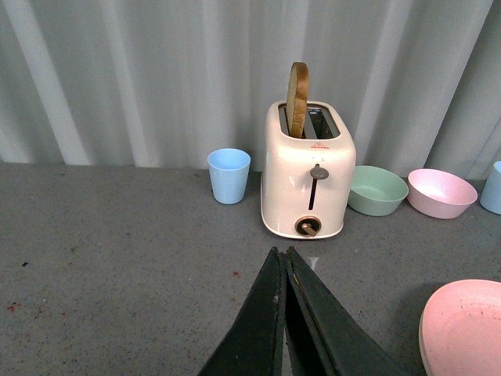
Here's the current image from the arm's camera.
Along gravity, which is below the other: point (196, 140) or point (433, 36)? point (196, 140)
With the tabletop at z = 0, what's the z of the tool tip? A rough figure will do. 28 cm
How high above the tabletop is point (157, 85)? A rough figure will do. 18 cm
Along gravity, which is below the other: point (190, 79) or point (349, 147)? point (349, 147)
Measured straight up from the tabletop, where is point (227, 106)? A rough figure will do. 14 cm
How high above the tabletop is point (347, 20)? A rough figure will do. 30 cm
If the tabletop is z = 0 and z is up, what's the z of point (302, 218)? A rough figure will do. 6 cm
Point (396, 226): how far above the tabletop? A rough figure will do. 0 cm
